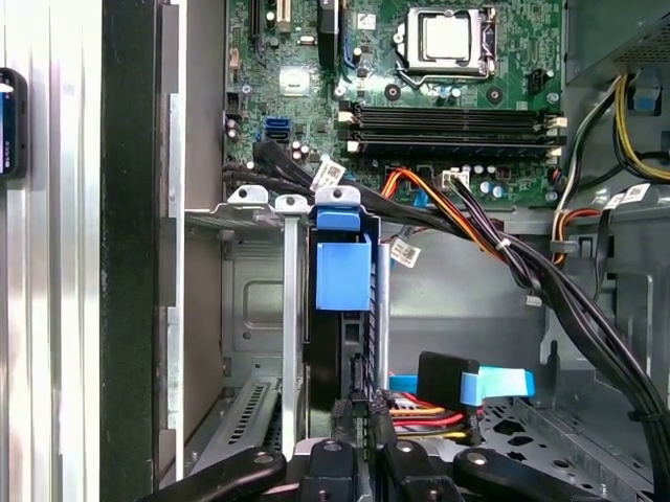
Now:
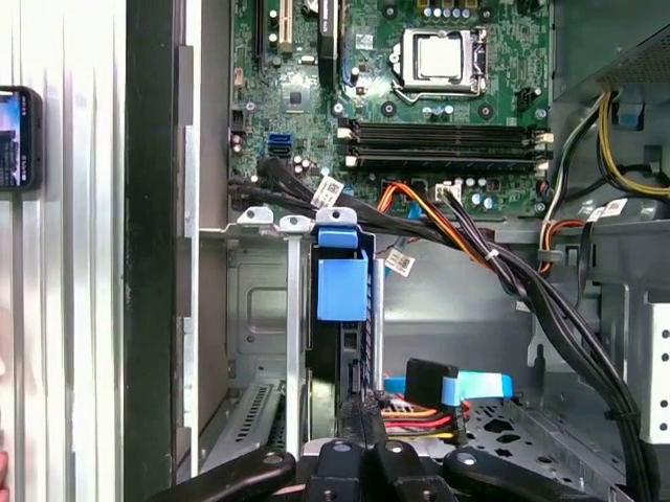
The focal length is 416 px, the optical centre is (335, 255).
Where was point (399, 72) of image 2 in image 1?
[403, 53]
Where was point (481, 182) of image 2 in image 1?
[490, 169]
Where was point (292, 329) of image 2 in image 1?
[289, 321]
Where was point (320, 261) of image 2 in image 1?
[319, 245]
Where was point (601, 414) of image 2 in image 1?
[624, 415]
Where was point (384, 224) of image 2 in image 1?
[389, 211]
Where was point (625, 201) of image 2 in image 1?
[647, 186]
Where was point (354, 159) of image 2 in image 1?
[356, 144]
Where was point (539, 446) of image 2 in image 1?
[554, 448]
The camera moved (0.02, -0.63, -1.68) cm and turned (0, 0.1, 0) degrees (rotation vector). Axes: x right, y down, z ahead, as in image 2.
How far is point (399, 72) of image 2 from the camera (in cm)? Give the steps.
In image 1: (403, 53)
Lens distortion: small
Without the rotation = (403, 53) rotated by (0, -0.1, 0) degrees = (402, 53)
Shift in y = 53 - 72 = -19 px
Pixels from centre = 53 - 255 = -202 px
Depth = (focal length * move down - pixels from centre * move ahead) / shift = (416 * (-0.63) - (-202) * (-1.68)) / (-19) = (-262.08 - 339.36) / (-19) = -601.44 / (-19) = 31.7 cm
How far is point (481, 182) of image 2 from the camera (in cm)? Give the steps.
In image 1: (490, 169)
Lens distortion: small
Without the rotation = (490, 169) rotated by (0, -0.1, 0) degrees = (489, 169)
Shift in y = 169 - 182 = -13 px
Pixels from centre = 169 - 255 = -86 px
Depth = (focal length * move down - pixels from centre * move ahead) / shift = (416 * (-0.63) - (-86) * (-1.68)) / (-13) = (-262.08 - 144.48) / (-13) = -406.56 / (-13) = 31.3 cm
